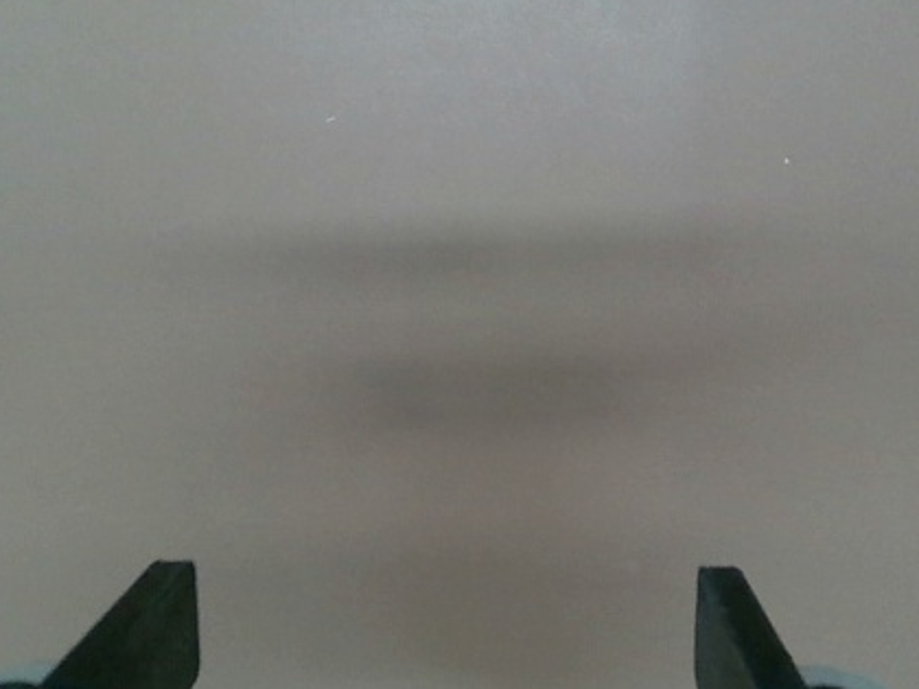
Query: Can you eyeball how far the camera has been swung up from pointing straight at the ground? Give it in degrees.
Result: 18
